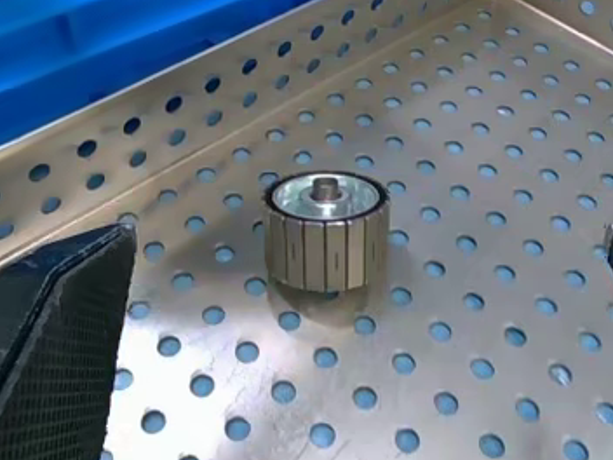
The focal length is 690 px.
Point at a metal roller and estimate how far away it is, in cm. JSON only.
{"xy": [324, 216], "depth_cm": 18.1}
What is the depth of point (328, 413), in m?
0.171
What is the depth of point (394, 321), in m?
0.190
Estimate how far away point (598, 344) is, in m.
0.188
